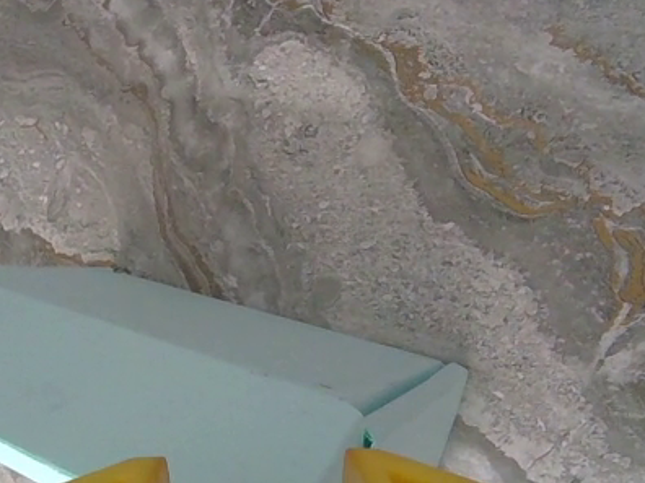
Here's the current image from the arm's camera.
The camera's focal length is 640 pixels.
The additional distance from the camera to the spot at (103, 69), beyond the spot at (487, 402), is 3 inches.
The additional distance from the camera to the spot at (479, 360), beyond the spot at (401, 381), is 2 inches.
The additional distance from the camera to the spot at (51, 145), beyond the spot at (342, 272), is 2 inches.
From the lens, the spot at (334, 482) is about 5 inches away.
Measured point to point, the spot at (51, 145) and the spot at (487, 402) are 9 inches apart.
